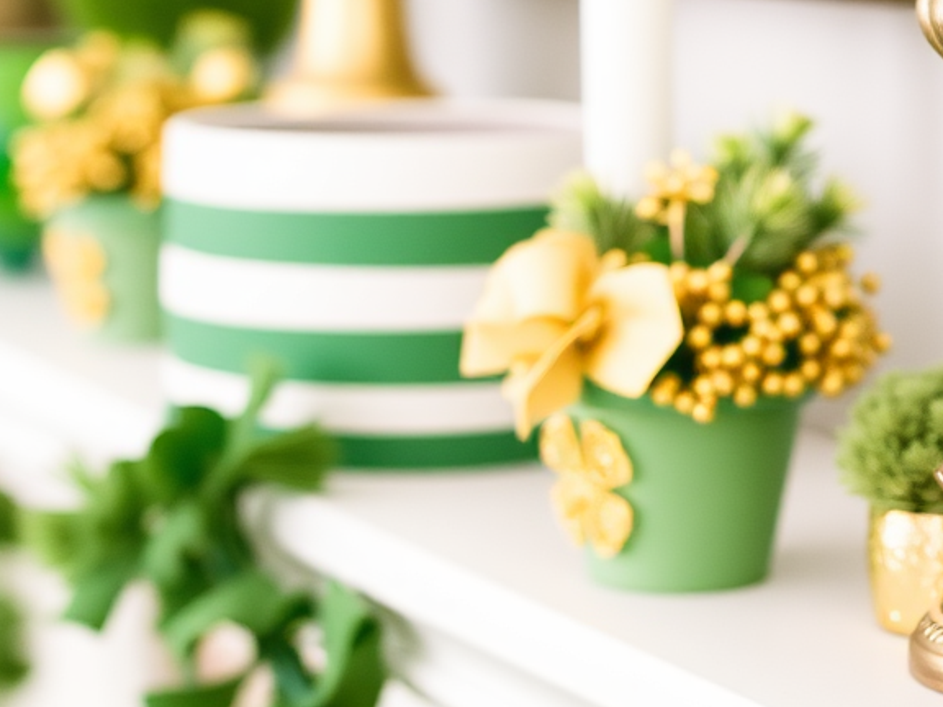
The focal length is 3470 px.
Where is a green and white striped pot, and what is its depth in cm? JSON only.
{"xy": [351, 265], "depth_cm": 99.6}
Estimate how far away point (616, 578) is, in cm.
88.7
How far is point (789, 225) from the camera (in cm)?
88.1
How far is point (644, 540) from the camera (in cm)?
87.7
